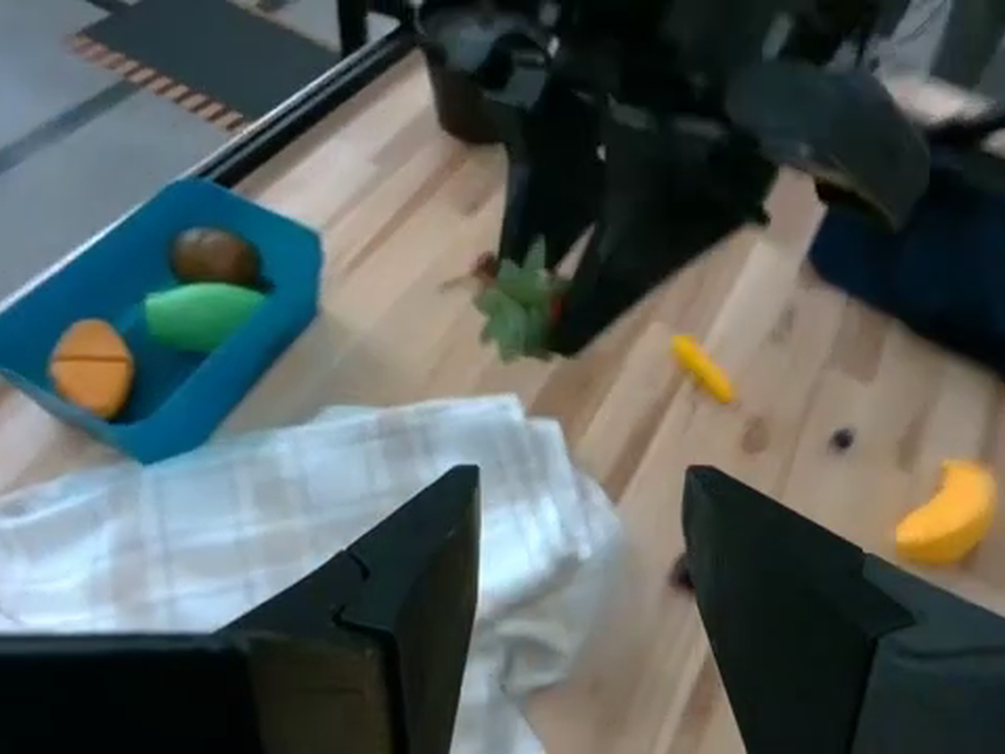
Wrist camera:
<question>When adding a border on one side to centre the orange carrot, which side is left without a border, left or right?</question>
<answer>right</answer>
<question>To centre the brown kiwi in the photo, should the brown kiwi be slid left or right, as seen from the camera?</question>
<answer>right</answer>
